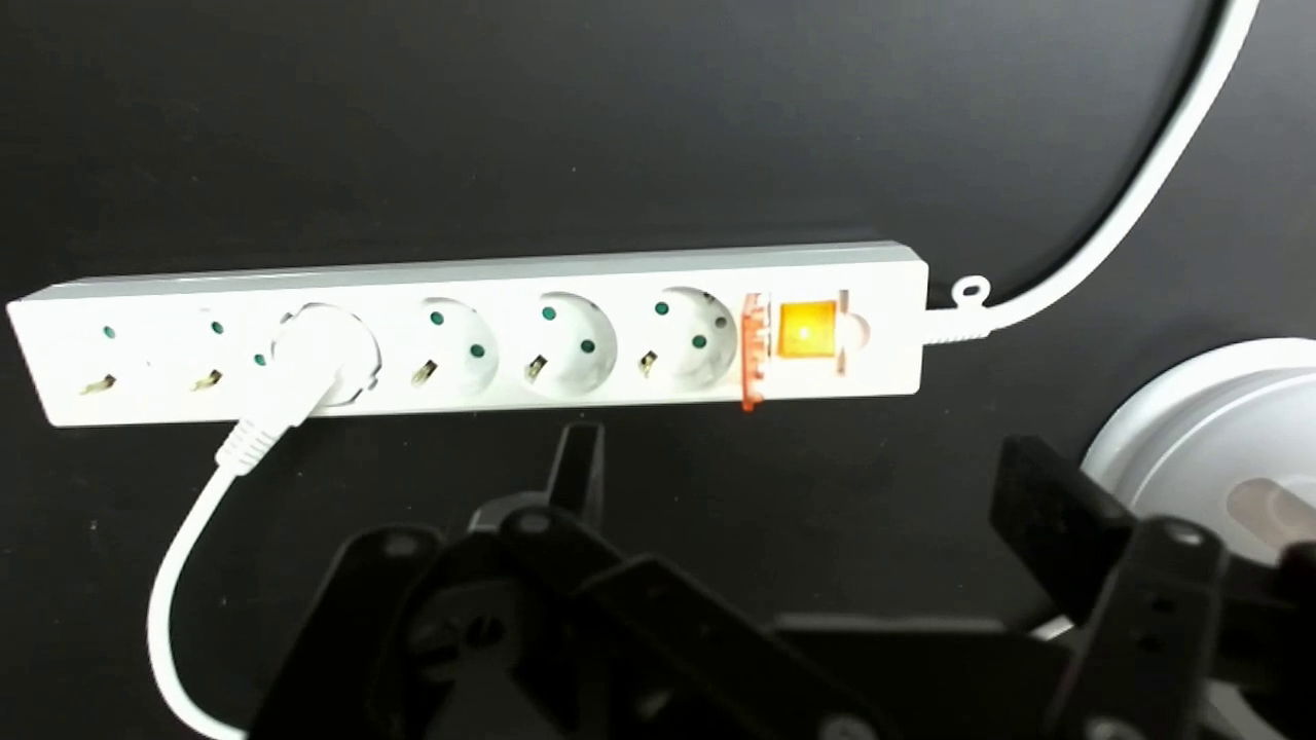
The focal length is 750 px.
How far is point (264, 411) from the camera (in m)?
0.277
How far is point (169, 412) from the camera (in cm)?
29.2
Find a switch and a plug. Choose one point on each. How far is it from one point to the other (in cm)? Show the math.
Switch: pixel (807, 329), depth ≈ 26.5 cm
Plug: pixel (309, 374), depth ≈ 27.8 cm
Difference across the image ≈ 18.2 cm
Depth difference = 27.8 - 26.5 = 1.3 cm
Total distance = √(difference across the image² + depth difference²) = √(18.2² + 1.3²) = 18.2 cm
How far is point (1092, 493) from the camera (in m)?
0.131
